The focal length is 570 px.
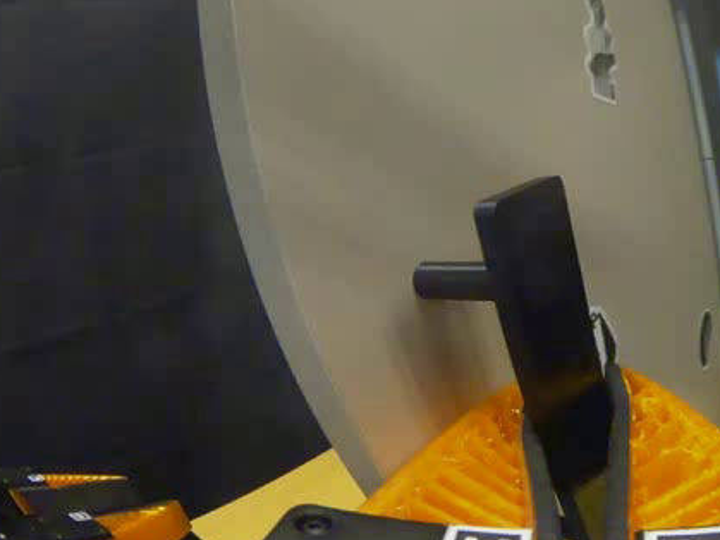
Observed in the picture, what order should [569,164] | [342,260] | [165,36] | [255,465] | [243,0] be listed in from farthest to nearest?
1. [255,465]
2. [165,36]
3. [569,164]
4. [342,260]
5. [243,0]

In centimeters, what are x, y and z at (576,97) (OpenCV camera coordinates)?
(8.4, -7.7, 19.4)

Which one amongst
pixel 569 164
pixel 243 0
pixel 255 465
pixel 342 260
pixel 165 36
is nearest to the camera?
pixel 243 0

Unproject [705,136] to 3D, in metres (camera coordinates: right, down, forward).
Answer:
(0.245, -0.104, 0.326)

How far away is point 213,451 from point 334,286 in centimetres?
101.7

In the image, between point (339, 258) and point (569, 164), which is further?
point (569, 164)

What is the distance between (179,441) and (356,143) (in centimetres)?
100.4

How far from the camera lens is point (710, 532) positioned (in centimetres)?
6.2

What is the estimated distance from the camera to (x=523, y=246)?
10.8 cm

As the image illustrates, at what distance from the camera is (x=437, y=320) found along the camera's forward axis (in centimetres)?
13.5

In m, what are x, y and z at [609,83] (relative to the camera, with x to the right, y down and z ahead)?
(0.111, -0.096, 0.218)

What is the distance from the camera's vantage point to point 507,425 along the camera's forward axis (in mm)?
118

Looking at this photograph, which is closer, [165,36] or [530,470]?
[530,470]

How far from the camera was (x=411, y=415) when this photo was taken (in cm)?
12.7

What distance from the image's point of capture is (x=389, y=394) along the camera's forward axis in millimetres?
123

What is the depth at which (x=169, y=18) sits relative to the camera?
34.17 inches

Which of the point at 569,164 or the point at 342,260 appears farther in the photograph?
the point at 569,164

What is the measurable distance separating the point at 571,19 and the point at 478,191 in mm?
113

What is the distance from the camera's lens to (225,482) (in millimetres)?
1012

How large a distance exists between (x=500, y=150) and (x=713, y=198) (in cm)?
28.4

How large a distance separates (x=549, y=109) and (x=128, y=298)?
884mm

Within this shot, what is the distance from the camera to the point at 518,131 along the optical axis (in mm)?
164

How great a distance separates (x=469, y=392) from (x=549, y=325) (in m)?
0.038
